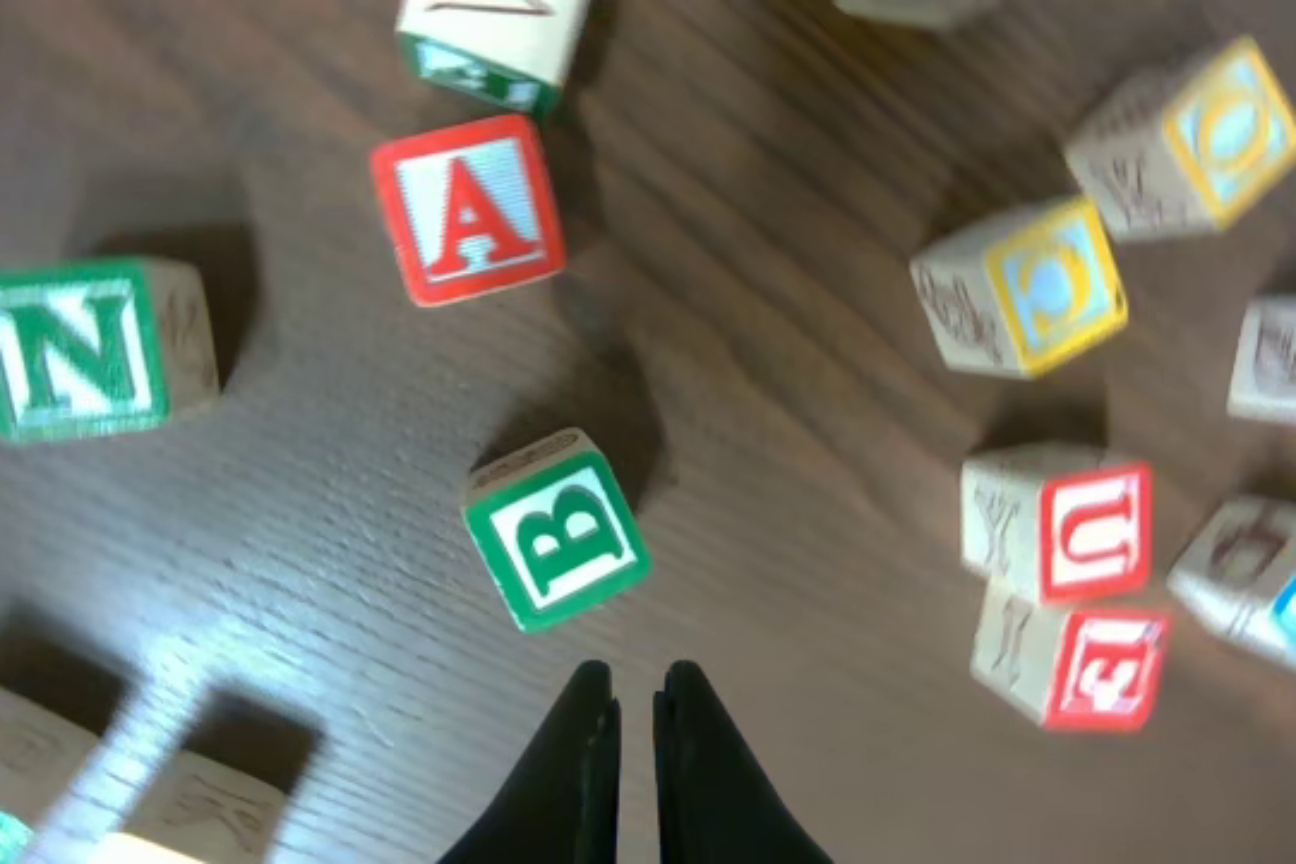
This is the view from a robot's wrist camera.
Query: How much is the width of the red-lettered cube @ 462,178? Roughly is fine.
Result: 3 cm.
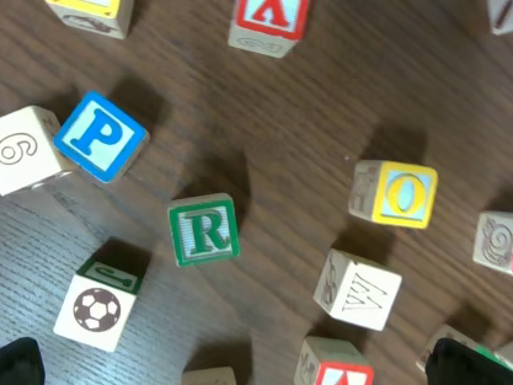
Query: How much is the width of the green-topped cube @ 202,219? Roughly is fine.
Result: 3 cm.
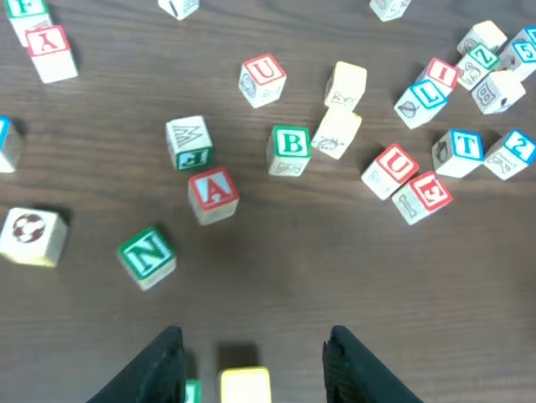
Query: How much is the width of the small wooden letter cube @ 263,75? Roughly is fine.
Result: 4 cm.
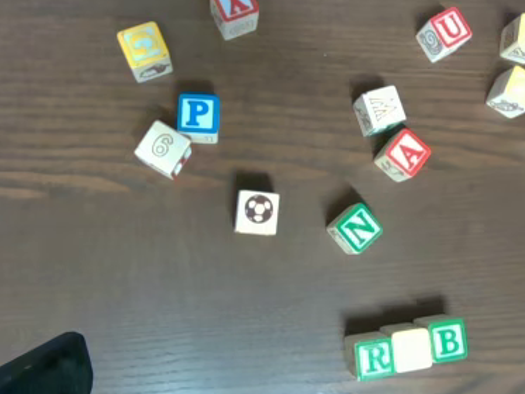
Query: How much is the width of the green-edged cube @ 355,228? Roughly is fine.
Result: 3 cm.
